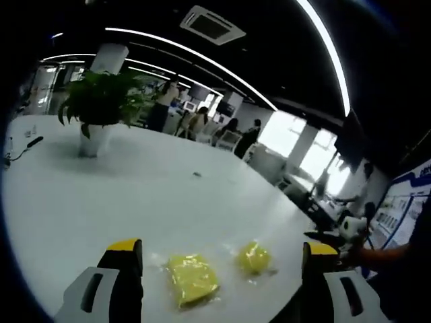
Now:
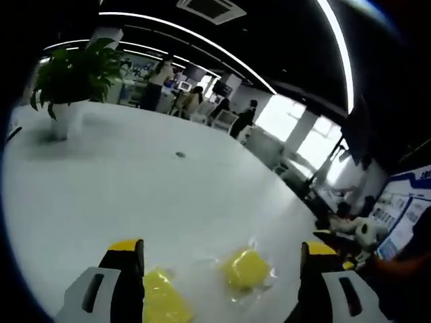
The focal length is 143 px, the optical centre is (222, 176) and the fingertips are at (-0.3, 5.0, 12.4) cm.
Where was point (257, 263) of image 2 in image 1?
[264, 253]
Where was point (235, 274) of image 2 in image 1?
[246, 259]
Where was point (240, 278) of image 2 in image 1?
[251, 262]
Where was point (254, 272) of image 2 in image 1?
[262, 258]
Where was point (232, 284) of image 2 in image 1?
[246, 266]
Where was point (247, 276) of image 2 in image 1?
[256, 261]
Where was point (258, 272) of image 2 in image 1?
[266, 259]
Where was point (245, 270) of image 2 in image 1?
[255, 257]
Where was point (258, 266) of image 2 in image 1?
[266, 255]
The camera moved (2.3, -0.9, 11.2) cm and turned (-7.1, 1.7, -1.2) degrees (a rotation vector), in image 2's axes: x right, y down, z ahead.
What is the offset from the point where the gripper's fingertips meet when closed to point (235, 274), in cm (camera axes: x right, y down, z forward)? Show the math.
Match in image 1: (246, 259)
Lens distortion: too large to triangulate
Estimated depth ≈ 19.3 cm
Right of the camera ≈ 2.0 cm
Down from the camera ≈ 16.2 cm
Offset = (right, down, depth) - fingertips = (2.0, 16.2, 19.3) - (-0.3, 5.0, 12.4) = (2.3, 11.2, 6.9) cm
Between the fingers? no
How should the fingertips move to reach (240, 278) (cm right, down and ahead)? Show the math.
Match in image 1: (251, 262)
Lens distortion: too large to triangulate
Estimated depth ≈ 18.9 cm
Right of the camera ≈ 2.9 cm
Down from the camera ≈ 16.7 cm
Offset = (right, down, depth) - fingertips = (2.9, 16.7, 18.9) - (-0.3, 5.0, 12.4) = (3.2, 11.7, 6.5) cm
Between the fingers? no
